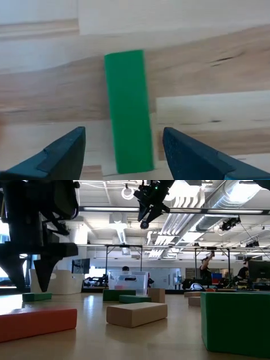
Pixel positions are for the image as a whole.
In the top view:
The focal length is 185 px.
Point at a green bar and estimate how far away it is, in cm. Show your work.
Location: (126, 111)
Endpoints: (123, 51), (135, 172)
Span in the image = √((135 − 123)² + (172 − 51)²) = 122 px
Physical span ≈ 7.2 cm
Distance = focal length × physical span / span in the image = 185 × 7.2 / 122 = 10.9 cm
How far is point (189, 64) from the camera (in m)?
0.121
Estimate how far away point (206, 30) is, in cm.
11.9
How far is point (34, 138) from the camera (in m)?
0.125
